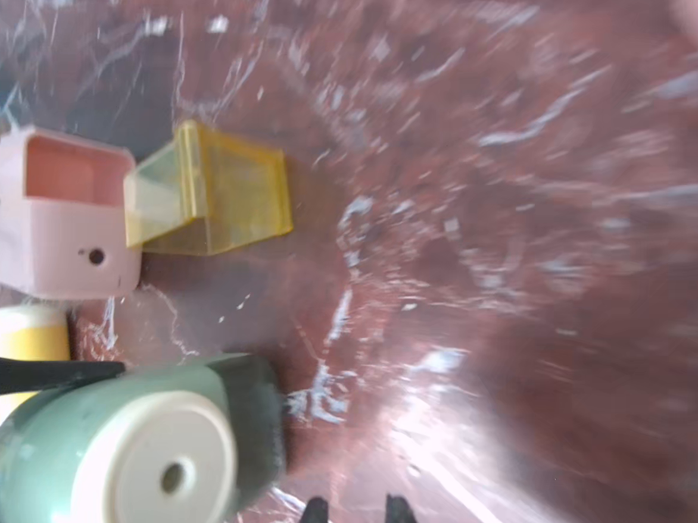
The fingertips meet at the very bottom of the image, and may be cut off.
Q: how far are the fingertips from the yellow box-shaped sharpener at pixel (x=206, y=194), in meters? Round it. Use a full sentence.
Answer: The gap between the jaw tips and the yellow box-shaped sharpener at pixel (x=206, y=194) is about 0.11 meters.
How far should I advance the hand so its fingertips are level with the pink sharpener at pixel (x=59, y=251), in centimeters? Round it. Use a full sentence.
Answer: Only counting the approach direction, the pink sharpener at pixel (x=59, y=251) is forward of the fingertip plane by 12 centimeters.
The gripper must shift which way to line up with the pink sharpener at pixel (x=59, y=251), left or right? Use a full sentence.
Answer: Measured against the claw, the pink sharpener at pixel (x=59, y=251) lies left.
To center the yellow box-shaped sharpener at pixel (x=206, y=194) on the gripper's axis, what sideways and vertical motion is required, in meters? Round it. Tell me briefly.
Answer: You'd move 0.05 meters left and 0.05 meters up.
